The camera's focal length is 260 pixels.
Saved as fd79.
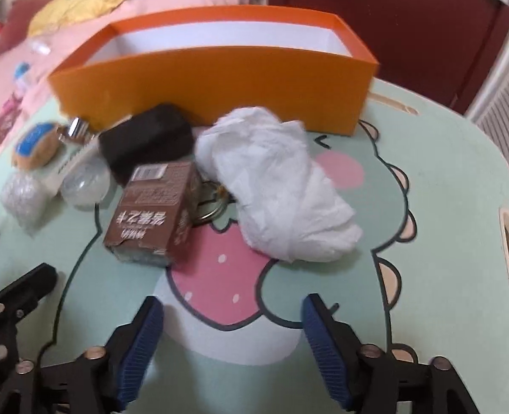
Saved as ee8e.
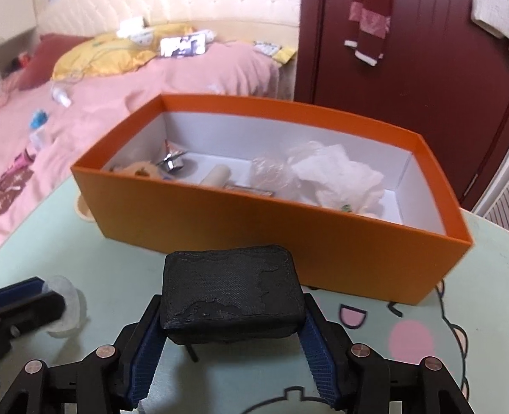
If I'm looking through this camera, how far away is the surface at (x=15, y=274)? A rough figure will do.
14 cm.
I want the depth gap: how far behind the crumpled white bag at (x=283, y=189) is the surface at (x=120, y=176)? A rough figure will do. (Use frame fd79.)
3 cm.
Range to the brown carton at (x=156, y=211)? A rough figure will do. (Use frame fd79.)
12 cm.
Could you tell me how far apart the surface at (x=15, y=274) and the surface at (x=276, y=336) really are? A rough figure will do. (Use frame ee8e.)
21 cm.
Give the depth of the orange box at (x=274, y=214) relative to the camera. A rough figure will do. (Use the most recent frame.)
12 cm.
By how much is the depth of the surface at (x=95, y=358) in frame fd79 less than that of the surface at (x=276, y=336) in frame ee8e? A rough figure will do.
4 cm.
